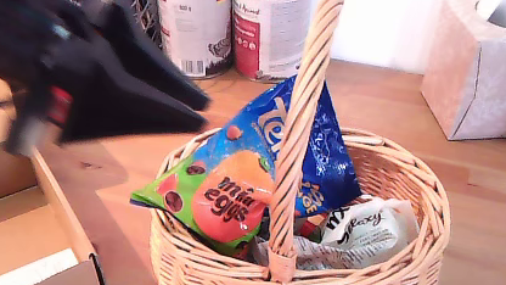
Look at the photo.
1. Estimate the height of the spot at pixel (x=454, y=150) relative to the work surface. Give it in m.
0.000
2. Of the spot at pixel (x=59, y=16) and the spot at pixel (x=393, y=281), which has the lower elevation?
spot at pixel (x=393, y=281)
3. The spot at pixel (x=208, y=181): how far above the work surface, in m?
0.146
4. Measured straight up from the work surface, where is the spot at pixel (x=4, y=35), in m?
0.264
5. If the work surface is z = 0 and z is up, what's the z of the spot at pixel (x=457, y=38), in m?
0.103
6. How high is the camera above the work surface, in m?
0.384
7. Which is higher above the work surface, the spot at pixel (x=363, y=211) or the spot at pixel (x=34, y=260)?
spot at pixel (x=363, y=211)
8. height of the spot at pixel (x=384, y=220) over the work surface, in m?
0.115
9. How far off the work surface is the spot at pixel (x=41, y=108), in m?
0.236
